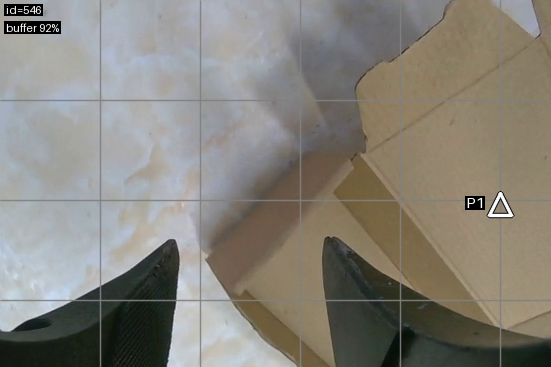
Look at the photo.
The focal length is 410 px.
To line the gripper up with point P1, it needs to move 135 millimeters right.
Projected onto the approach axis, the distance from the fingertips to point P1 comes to 59 millimeters.
